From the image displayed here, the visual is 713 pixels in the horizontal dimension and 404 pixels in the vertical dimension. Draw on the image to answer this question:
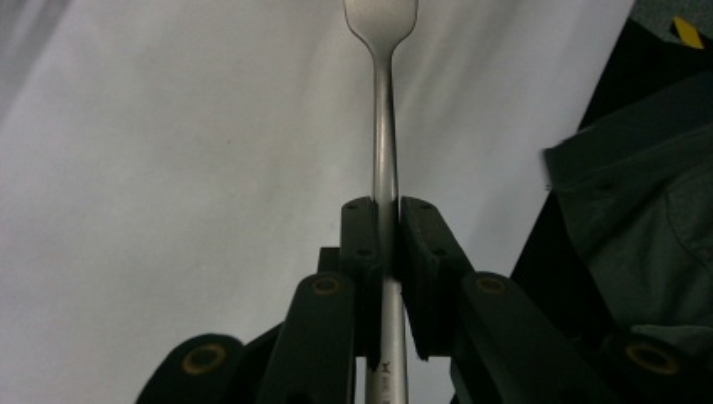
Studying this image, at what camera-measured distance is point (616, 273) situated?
0.747 feet

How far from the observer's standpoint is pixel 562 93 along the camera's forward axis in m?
0.178

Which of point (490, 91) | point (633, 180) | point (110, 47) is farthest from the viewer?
point (490, 91)

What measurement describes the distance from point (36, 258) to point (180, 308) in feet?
0.189

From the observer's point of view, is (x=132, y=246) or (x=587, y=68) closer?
(x=132, y=246)

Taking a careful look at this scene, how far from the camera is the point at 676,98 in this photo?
85 millimetres

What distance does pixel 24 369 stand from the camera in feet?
0.464

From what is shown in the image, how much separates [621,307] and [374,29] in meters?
0.231

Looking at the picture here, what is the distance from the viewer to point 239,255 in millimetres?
154

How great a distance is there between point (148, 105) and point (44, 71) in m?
0.039

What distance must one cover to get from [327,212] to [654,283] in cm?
21.0

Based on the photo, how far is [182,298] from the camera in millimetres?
151

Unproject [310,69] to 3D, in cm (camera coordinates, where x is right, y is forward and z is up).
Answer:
(-2.0, 15.8, 5.7)

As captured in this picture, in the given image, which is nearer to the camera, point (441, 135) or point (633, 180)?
point (633, 180)

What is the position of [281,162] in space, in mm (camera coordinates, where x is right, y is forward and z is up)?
(-32, 157, 17)

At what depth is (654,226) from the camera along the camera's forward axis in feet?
0.748

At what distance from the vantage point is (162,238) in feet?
0.489
